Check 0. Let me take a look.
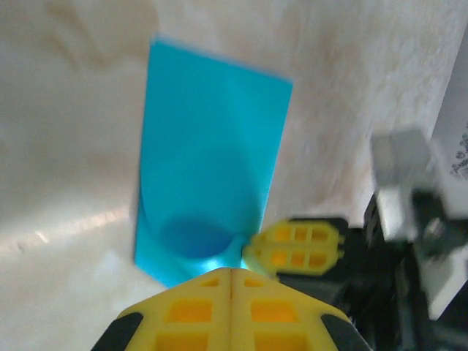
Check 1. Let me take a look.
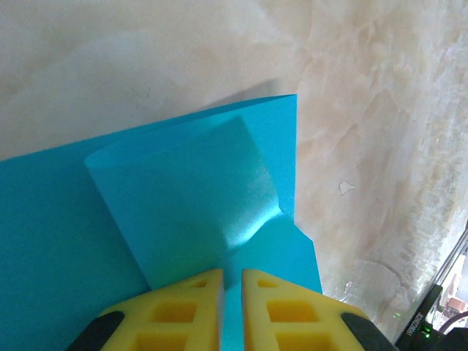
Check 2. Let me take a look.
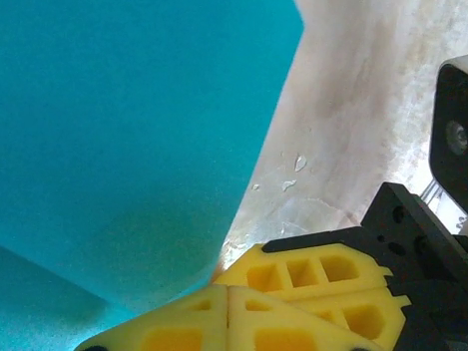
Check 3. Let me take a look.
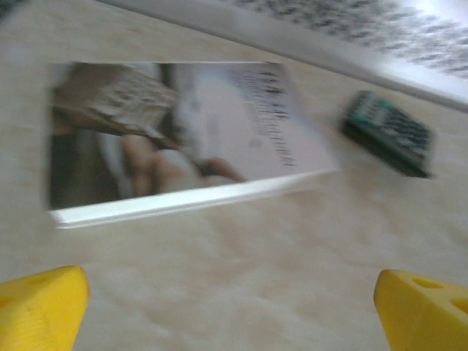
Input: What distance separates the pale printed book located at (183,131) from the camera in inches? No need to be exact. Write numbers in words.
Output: Eleven inches
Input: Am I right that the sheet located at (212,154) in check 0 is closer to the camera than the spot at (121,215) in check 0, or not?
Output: Nope
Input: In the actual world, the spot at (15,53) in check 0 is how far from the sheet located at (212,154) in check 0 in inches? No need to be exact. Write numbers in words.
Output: Four inches
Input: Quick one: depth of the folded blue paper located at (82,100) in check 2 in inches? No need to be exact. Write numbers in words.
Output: Three inches
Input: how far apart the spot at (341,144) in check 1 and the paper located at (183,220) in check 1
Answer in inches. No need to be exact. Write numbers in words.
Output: Three inches
